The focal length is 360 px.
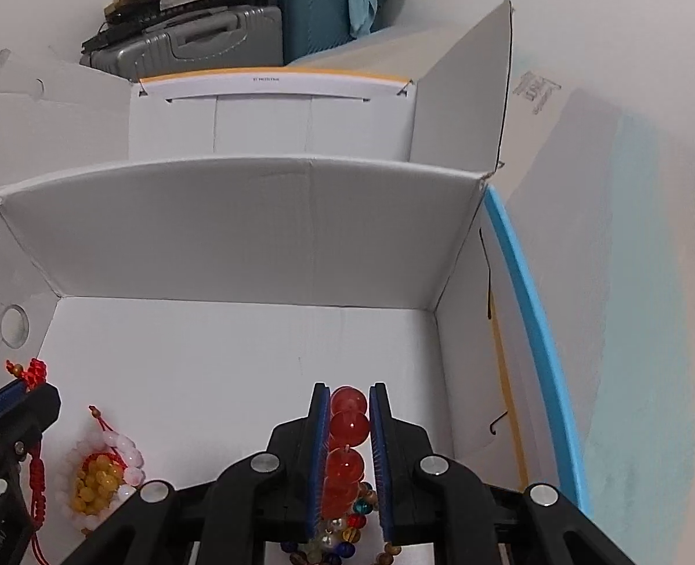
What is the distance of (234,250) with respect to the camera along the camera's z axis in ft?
0.711

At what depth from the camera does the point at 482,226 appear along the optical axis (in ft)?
0.582

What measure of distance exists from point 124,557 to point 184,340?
20.4cm

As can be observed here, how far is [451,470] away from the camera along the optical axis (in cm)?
7.1

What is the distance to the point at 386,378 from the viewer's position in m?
0.228

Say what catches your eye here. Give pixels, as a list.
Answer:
- red bead bracelet [347,441]
- multicoloured bead bracelet [344,545]

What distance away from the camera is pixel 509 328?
5.62 inches

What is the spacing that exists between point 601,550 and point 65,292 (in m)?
0.363

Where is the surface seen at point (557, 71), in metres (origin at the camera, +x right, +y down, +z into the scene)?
(0.634, -0.662, 0.815)

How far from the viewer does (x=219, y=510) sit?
0.188 ft

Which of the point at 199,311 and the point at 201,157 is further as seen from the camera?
the point at 199,311

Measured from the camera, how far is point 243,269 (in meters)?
0.230

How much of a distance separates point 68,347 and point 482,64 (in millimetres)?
366

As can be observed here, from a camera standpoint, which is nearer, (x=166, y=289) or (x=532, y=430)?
(x=532, y=430)

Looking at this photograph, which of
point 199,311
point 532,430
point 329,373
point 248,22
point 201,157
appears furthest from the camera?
point 248,22

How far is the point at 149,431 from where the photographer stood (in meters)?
0.191

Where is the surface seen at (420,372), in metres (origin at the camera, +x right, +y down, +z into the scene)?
(0.049, 0.060, 0.232)
